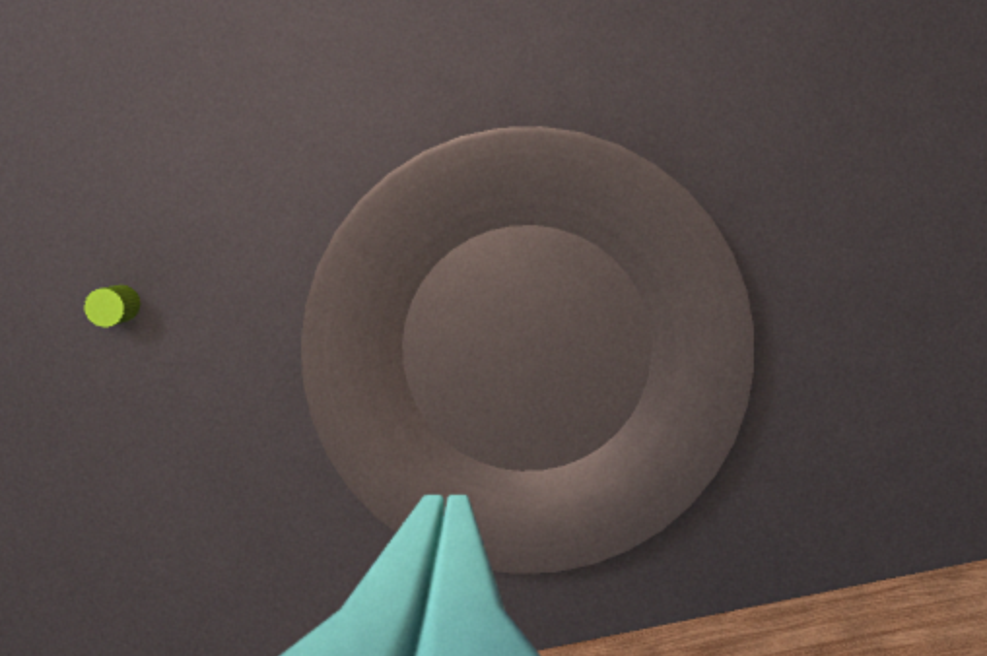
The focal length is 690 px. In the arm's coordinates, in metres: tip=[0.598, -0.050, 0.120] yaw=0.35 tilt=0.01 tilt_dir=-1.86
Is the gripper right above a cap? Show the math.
Cap: pixel (111, 305)
Where the gripper would land: (483, 330)
Error right in the picture ≈ -0.175 m
Error up in the picture ≈ 0.014 m
Picture right, in the arm's axes = (cos(yaw), sin(yaw)) = (cos(0.35), sin(0.35)) = (0.939, 0.343)
Picture up, in the arm's axes = (-sin(yaw), cos(yaw)) = (-0.343, 0.939)
Move = error right × picture right + error up × picture up = -0.175 × (0.939, 0.343) + 0.014 × (-0.343, 0.939) = (-0.169, -0.047) m
Goal = tip + move = (0.598, -0.050) + (-0.169, -0.047) = (0.429, -0.097) m
Distance to move = √((-0.169)² + (-0.047)²) = 0.175 m
Lined up (within 0.02 m)? 0.175 ≥ 0.02, so no
